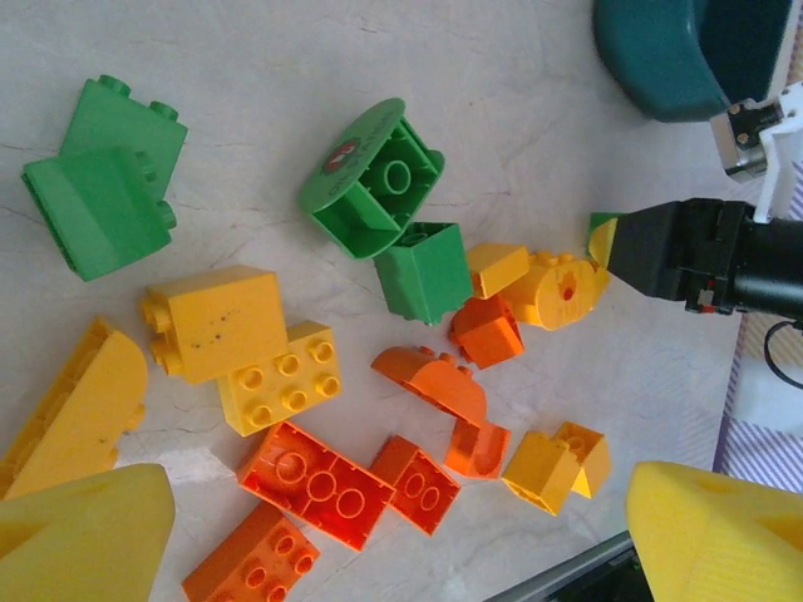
[request] To guard the yellow lego near (65, 444) against a sideways collision with the yellow two-by-three plastic brick near (269, 391), on which side of the yellow lego near (65, 444) should a bumper go, right or left?
[reply] right
[request] If the yellow two-by-three plastic brick near (269, 391) were shoved to the left across the picture, would it head toward the edge or the middle?
[reply] the edge
[request] When a scanner sweeps this picture from top to bottom, does it reach the yellow two-by-three plastic brick near (269, 391) earlier than the green lego near (374, 178)?
[reply] no
[request] If the image were spun half a turn in its own plane, would the green lego near (374, 178) lie to the left or right of the yellow lego near (65, 444)?
[reply] left
